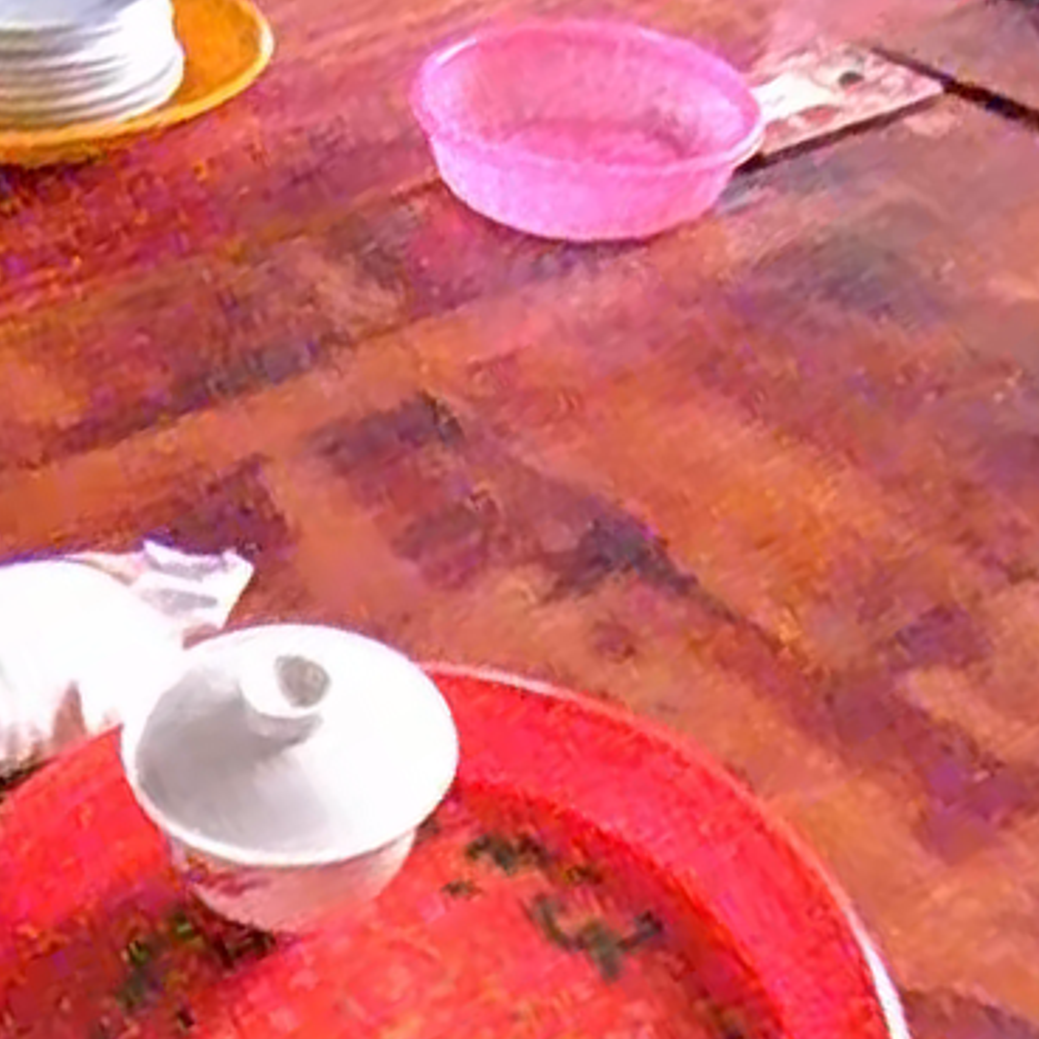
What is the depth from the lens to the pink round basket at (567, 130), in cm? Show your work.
Edges: (416, 121), (764, 121)
Physical size across the view ≈ 17.8 cm
Apparent size = 764 − 416 = 348 px
Focal length ≈ 1780 px
Depth = focal length × physical size ÷ apparent size = 1780 × 17.8 ÷ 348 = 91.0 cm
